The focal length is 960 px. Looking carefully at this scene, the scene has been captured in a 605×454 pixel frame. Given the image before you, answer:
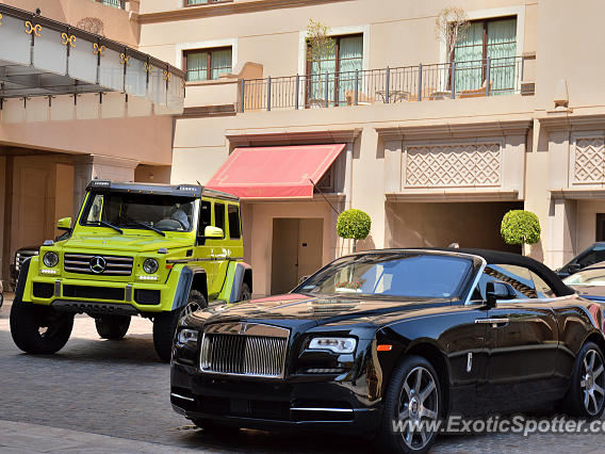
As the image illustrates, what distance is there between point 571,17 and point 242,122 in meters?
9.97

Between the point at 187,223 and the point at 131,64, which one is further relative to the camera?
the point at 131,64

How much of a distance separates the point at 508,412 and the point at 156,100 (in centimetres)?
1766

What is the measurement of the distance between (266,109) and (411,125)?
5.11 meters

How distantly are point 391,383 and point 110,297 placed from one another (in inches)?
245

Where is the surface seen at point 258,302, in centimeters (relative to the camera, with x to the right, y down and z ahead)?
(-36, 62, 787)

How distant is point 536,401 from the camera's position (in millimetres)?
8054

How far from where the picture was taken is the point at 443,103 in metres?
25.0

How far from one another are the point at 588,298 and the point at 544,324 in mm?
2036

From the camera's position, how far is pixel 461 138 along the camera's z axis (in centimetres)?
2469

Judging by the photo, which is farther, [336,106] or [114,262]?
[336,106]

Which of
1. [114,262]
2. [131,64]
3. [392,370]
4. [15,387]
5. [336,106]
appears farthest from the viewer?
[336,106]

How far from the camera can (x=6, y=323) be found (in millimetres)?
17462

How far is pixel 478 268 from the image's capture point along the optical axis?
26.1ft

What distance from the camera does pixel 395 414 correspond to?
6618mm

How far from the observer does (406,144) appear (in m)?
25.6

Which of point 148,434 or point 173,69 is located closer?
point 148,434

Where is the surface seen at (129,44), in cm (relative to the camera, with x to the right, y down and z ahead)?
(-562, -593, 3106)

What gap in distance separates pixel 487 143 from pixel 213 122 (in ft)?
28.8

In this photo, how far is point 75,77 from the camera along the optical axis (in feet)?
67.7

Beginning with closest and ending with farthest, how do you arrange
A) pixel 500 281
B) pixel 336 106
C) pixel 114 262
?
pixel 500 281 < pixel 114 262 < pixel 336 106

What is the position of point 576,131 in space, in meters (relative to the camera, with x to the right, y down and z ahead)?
(6.66, -2.32, 23.19)

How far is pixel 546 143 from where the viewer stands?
23.8 m
